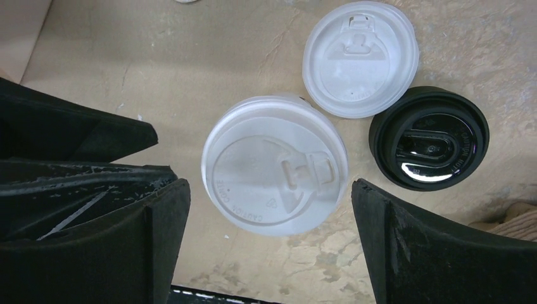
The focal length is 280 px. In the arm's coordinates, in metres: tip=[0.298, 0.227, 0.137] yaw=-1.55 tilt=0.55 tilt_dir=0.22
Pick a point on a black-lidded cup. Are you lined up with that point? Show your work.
Black-lidded cup: at (429, 139)
Going straight down, the gripper lands at: (272, 178)
Offset right in the picture ≈ 0.116 m
Offset up in the picture ≈ 0.004 m
Picture right, in the arm's axes = (cos(yaw), sin(yaw)) = (cos(-1.55), sin(-1.55)) = (0.021, -1.000)
Picture up, in the arm's axes = (-sin(yaw), cos(yaw)) = (1.000, 0.021)
Move = offset right × picture right + offset up × picture up = 0.116 × (0.021, -1.000) + 0.004 × (1.000, 0.021) = (0.006, -0.116) m
Target = tip + move = (0.298, 0.227) + (0.006, -0.116) = (0.304, 0.111) m
Length of the move = √(0.006² + (-0.116)²) = 0.116 m
Lined up (within 0.02 m)? 0.116 ≥ 0.02, so no
